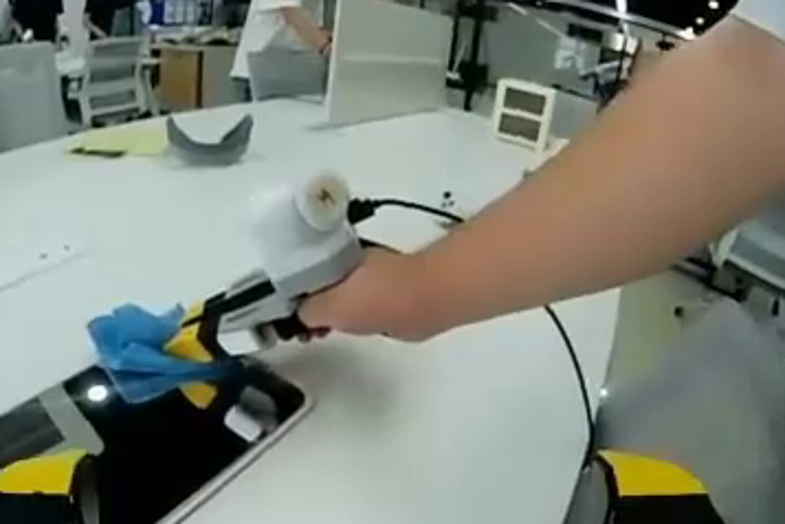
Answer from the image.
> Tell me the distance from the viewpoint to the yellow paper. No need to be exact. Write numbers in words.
Ninety-eight centimetres.
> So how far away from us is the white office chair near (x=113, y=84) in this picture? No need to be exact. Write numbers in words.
Two hundred seventy-three centimetres.
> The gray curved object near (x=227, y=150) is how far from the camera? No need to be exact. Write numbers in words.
Eighty-eight centimetres.
